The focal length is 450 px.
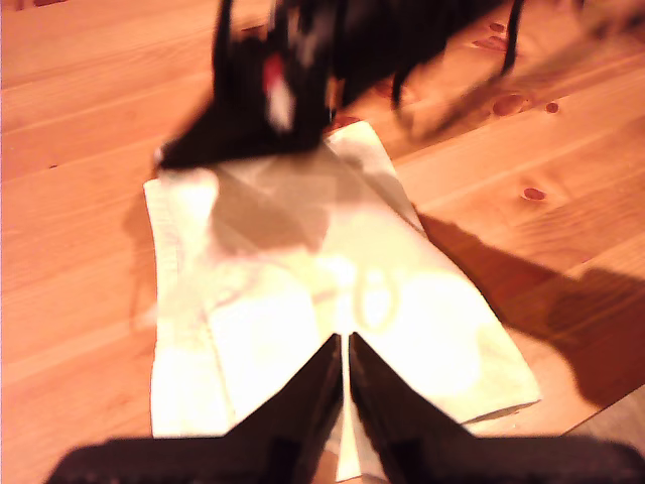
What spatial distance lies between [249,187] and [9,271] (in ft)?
0.550

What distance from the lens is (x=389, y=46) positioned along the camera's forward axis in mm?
204

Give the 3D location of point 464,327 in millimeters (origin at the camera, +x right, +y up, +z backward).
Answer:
(81, -47, -284)

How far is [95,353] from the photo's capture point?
28.5 centimetres

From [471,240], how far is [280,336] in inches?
6.37

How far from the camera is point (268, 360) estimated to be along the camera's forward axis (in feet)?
0.919

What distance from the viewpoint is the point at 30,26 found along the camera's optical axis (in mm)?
410

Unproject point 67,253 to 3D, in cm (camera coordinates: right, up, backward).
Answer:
(-18.2, -0.2, -31.4)

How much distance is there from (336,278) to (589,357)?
7.06 inches

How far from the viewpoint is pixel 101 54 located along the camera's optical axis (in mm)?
401

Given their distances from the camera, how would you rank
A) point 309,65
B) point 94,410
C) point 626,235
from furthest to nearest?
point 626,235
point 94,410
point 309,65

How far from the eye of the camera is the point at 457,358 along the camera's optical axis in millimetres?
279

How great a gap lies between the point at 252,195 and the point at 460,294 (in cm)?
15.8

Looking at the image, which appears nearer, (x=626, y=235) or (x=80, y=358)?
(x=80, y=358)

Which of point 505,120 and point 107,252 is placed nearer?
point 107,252

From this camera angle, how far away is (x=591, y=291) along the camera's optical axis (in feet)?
1.093

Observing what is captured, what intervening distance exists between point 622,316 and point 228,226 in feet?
0.938

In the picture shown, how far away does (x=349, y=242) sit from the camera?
0.309 m

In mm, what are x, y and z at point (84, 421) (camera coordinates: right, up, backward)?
(-145, -99, -267)

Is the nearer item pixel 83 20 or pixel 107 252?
pixel 107 252

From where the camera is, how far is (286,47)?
0.194 meters

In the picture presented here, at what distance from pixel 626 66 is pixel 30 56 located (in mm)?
556

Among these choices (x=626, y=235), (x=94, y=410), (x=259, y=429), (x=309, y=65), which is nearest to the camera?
(x=259, y=429)
